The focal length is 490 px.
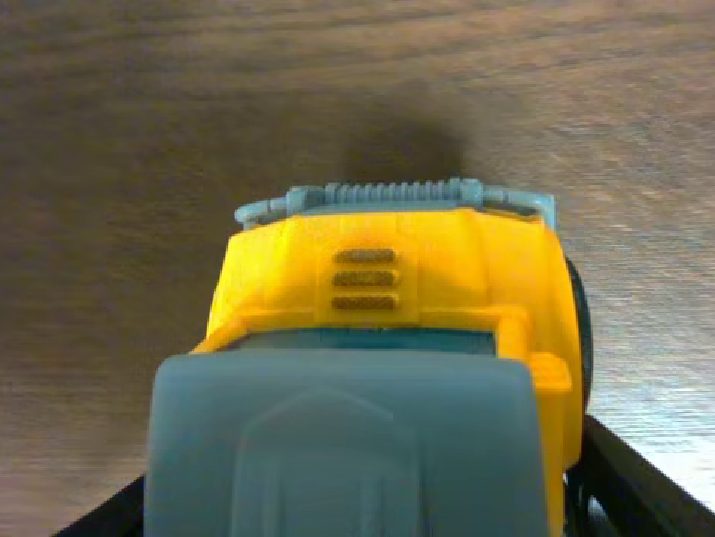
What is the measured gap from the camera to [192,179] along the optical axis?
0.115 meters

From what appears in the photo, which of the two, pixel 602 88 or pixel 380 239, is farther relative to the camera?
pixel 602 88

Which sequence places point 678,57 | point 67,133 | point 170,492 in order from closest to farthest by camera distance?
point 170,492 → point 678,57 → point 67,133

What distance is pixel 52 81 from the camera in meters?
0.118

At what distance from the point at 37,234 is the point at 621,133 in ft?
0.453

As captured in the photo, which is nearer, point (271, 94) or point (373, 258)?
point (373, 258)

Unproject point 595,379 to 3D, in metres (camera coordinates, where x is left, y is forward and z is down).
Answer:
(-0.054, 0.106, 0.025)

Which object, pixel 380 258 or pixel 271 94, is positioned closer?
pixel 380 258

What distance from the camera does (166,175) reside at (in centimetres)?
11.6

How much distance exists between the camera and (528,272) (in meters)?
0.068

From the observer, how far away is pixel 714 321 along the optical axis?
0.333ft

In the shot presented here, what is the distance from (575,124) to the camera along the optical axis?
0.102m

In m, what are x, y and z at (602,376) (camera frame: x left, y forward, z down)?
(-0.056, 0.106, 0.024)

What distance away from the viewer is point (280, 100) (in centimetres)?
11.1

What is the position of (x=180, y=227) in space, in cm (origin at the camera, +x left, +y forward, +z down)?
(4.1, 11.7, -1.0)

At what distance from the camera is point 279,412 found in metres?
0.051

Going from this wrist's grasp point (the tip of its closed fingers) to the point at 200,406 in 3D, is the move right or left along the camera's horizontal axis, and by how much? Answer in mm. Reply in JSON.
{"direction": "left", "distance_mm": 23}

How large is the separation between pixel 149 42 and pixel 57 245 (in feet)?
0.174

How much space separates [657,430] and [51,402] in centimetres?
14.6

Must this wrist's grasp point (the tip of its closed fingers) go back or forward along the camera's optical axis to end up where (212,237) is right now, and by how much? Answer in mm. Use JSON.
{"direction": "forward", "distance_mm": 21}

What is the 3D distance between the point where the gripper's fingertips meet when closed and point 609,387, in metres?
0.053

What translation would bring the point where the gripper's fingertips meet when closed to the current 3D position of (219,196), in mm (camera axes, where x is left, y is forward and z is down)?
(38, 20, -51)

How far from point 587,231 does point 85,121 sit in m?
0.119

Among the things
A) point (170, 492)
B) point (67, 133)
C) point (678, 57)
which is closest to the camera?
point (170, 492)

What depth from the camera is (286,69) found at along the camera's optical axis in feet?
0.362

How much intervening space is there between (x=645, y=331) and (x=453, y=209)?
65mm

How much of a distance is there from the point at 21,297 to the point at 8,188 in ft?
0.087
